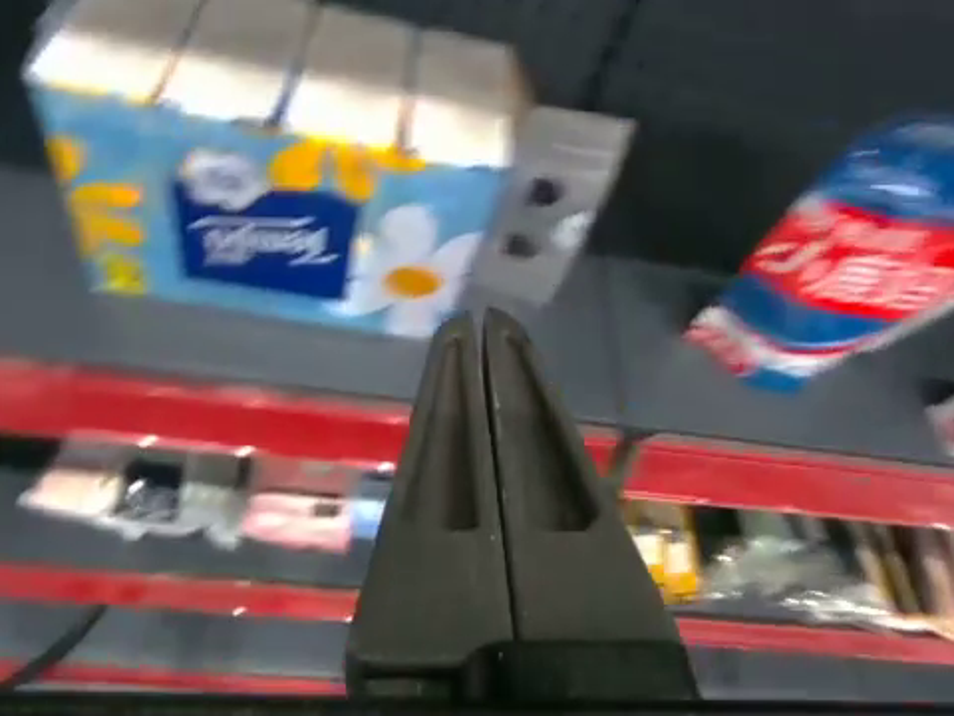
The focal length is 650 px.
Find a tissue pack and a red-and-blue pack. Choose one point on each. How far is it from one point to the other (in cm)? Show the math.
Tissue pack: at (281, 130), depth ≈ 27.3 cm
Red-and-blue pack: at (923, 225), depth ≈ 33.1 cm
Gap across the image ≈ 31.7 cm
Depth gap = 33.1 - 27.3 = 5.8 cm
Total distance = √(gap across the image² + depth gap²) = √(31.7² + 5.8²) = 32.2 cm
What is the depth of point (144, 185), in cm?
30.0
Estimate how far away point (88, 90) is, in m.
0.256
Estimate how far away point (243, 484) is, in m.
0.740
